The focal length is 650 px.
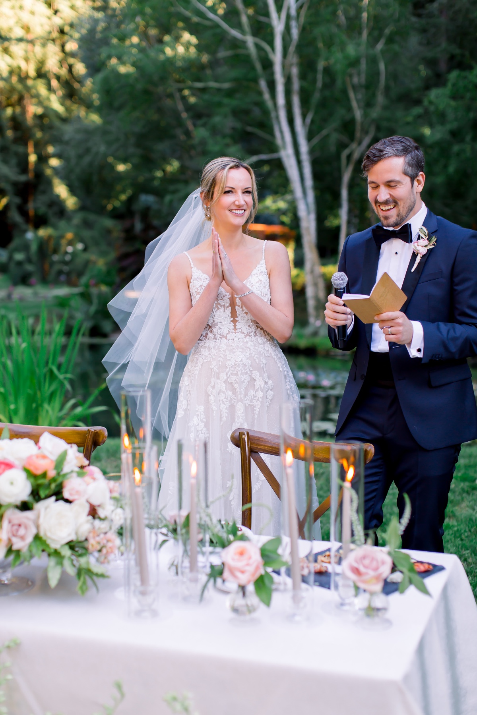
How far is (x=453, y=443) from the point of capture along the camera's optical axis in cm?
257

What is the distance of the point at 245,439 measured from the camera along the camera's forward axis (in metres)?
2.47

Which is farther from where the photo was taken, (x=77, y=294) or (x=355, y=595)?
(x=77, y=294)

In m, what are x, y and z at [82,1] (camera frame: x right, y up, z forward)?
(-5.02, 11.50, 21.05)

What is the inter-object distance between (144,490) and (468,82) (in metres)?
11.7

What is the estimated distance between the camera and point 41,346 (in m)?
4.59

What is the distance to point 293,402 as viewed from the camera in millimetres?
3039

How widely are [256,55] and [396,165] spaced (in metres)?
13.1

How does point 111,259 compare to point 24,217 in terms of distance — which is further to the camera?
point 24,217

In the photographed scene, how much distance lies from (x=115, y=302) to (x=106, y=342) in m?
12.7

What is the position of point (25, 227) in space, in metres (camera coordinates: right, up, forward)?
(-8.75, 5.33, 26.77)

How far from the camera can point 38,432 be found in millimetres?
2564

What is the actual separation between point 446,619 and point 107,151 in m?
17.8

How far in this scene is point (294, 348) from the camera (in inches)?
543

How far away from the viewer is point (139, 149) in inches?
694

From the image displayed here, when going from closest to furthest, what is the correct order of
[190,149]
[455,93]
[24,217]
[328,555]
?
[328,555], [455,93], [190,149], [24,217]

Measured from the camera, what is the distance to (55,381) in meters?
4.68

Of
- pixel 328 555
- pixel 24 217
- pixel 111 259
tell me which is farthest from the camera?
pixel 24 217

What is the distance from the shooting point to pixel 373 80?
14.9m

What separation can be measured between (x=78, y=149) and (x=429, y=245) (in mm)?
18181

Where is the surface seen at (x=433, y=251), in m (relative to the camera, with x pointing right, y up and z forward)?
(0.77, 0.42, 2.57)

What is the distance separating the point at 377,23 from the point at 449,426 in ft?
46.1

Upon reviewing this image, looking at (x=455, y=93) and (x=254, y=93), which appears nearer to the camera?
(x=455, y=93)
